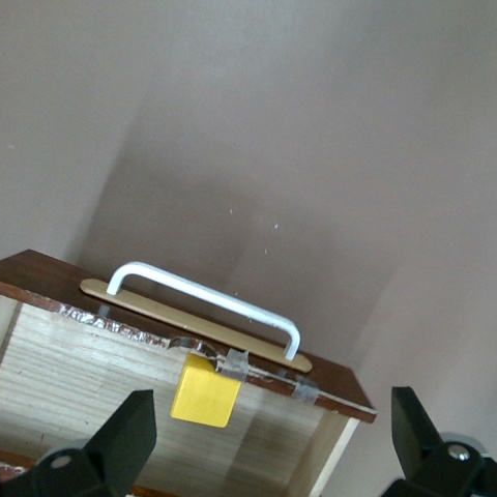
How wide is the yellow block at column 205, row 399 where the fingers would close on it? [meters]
Approximately 0.049 m

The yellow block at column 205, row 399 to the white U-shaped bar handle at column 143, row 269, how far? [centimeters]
Approximately 11.8 cm

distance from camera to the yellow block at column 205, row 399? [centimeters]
Approximately 32.9 cm

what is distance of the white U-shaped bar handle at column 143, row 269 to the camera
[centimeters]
Approximately 31.8 cm

